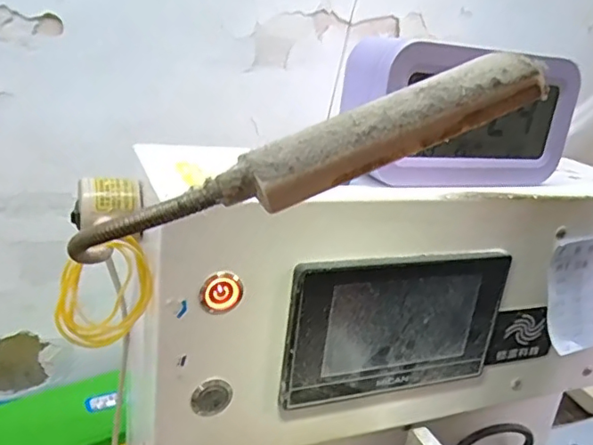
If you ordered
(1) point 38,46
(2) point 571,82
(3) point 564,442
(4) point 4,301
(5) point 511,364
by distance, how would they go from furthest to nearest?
(3) point 564,442 → (4) point 4,301 → (1) point 38,46 → (5) point 511,364 → (2) point 571,82

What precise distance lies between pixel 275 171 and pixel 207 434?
0.648 feet

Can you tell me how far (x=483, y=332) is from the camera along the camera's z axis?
0.340m

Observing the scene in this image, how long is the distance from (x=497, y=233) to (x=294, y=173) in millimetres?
215

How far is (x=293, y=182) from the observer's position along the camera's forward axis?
0.145m

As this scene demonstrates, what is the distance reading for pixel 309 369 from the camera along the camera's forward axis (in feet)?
0.967

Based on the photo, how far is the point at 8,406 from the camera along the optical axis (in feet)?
1.534

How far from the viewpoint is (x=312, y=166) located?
0.146 metres

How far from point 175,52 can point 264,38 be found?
8.2cm

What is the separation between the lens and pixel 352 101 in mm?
301

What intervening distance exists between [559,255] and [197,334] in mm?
232

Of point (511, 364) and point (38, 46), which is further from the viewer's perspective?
point (38, 46)

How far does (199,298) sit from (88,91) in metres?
0.278

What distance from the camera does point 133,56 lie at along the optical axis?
1.514 ft

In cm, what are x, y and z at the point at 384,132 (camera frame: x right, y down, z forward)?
(2.4, -2.5, 15.1)

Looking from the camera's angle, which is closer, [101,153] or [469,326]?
[469,326]

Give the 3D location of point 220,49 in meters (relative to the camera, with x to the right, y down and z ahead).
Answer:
(-0.067, -0.153, 0.486)

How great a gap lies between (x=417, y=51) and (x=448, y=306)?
144 mm

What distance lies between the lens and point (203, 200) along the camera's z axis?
149 mm

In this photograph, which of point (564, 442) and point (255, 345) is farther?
point (564, 442)

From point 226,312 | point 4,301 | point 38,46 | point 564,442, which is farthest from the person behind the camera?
point 564,442

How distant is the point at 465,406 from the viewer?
36.9cm

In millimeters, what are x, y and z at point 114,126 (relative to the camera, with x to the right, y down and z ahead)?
(-159, -83, 480)
